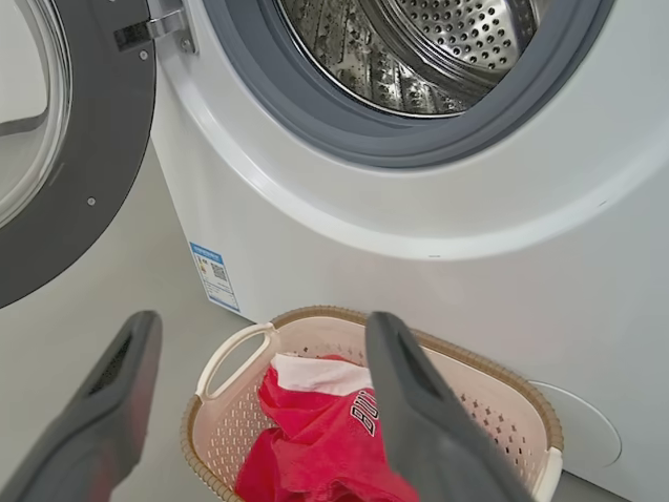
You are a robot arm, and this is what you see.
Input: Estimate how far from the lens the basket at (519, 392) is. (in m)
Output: 0.478 m
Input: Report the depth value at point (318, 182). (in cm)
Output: 53.0 cm
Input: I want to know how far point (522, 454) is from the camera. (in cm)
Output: 46.2 cm
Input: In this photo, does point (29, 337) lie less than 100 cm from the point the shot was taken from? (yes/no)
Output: yes
